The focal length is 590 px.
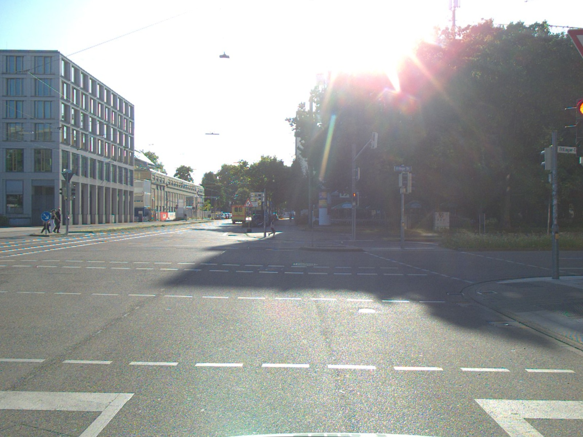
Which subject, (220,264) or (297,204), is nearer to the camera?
(220,264)

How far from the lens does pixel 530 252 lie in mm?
22954

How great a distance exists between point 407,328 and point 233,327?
8.17 feet

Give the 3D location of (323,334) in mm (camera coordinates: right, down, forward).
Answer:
(428, 1502, 8016)

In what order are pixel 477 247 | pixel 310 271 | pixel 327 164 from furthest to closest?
pixel 327 164 > pixel 477 247 > pixel 310 271

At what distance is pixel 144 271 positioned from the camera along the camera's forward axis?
51.7 ft

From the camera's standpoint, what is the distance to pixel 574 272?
16434 mm

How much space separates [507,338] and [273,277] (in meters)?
7.92

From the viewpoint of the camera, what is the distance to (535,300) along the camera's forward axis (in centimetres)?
1094

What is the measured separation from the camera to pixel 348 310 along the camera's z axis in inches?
395

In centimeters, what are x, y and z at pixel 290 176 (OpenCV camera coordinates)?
(-15, -538, 7815)

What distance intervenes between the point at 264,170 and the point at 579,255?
57665 millimetres

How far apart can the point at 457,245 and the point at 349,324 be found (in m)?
16.9

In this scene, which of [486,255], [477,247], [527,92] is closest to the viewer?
[486,255]

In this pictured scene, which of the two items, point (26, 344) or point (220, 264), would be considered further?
point (220, 264)

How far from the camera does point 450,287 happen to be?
1346 centimetres

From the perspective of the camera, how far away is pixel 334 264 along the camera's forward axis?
18.9 m

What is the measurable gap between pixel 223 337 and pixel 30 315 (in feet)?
10.8

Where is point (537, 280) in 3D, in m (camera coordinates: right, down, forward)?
(5.89, 1.43, 13.90)

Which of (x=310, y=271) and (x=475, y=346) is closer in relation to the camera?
(x=475, y=346)

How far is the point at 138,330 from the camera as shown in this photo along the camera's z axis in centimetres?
800

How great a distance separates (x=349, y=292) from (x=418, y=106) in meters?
32.8

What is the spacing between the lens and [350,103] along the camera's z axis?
46.0 metres
